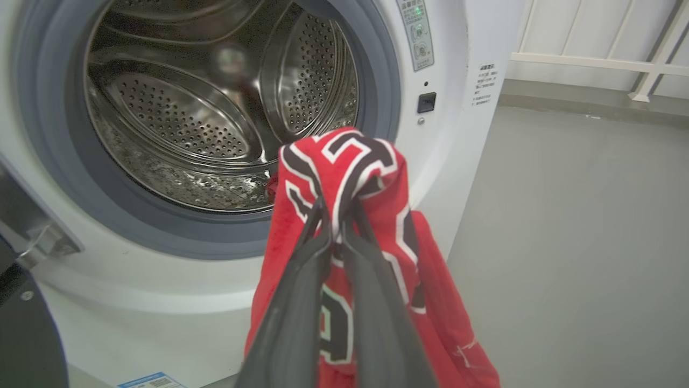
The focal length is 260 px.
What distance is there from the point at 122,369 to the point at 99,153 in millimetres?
339

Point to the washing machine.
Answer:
[452, 135]

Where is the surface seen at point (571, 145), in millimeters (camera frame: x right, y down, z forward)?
(963, -178, 1082)

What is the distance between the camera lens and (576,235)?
72.8 cm

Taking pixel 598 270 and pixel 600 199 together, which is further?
pixel 600 199

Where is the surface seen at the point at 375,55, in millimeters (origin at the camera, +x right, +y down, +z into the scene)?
(33, -131, 263)

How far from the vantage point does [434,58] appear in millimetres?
289

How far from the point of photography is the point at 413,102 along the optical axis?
0.313 meters

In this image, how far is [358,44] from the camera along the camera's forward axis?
26.4 centimetres

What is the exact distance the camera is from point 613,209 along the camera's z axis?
788 mm

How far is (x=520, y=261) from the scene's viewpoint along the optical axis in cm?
68.0

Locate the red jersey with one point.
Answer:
(350,167)

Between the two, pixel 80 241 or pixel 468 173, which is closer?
pixel 80 241

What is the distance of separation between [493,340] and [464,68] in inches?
21.37

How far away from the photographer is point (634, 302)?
1.859ft

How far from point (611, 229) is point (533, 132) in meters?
0.592

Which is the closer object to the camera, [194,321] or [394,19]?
[394,19]

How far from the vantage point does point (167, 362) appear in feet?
1.342

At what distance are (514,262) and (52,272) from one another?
2.832 ft
